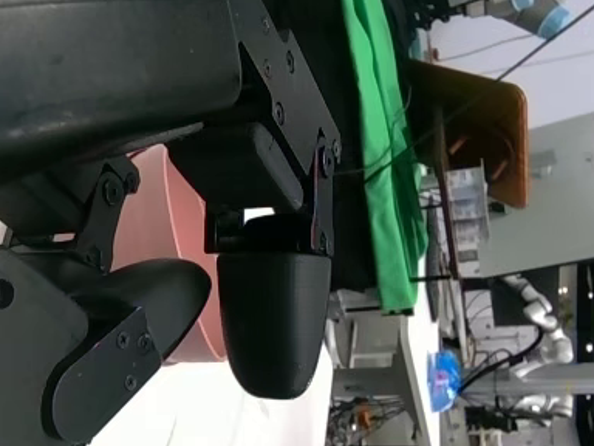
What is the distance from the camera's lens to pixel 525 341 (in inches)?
136.50

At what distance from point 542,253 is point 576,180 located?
0.743 ft

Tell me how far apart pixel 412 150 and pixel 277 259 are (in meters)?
1.15

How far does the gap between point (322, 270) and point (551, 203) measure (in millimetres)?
1639

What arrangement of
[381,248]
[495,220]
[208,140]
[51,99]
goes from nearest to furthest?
[51,99] → [208,140] → [381,248] → [495,220]

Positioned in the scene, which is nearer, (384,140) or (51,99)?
(51,99)

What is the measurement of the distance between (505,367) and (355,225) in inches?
94.89

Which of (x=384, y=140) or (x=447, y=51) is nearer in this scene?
(x=384, y=140)

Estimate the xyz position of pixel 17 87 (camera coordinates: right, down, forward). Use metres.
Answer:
(-0.030, -0.014, 0.064)

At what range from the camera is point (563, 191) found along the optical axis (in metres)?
1.65

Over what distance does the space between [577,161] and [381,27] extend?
0.89 meters

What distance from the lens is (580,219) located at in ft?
5.22

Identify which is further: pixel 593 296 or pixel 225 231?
pixel 593 296

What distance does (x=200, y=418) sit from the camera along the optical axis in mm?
522

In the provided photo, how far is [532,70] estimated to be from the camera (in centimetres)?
219.3

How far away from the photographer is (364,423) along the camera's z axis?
10.977 ft

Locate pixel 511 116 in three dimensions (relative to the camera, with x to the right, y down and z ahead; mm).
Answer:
(395, -195, 1178)

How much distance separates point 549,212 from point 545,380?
173.2cm

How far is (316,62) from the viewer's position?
964 millimetres

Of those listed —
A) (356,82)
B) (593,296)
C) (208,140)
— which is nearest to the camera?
(208,140)

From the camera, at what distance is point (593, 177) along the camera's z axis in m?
1.64

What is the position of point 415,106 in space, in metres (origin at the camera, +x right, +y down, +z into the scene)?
(0.248, -0.246, 1.338)

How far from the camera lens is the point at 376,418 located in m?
3.34
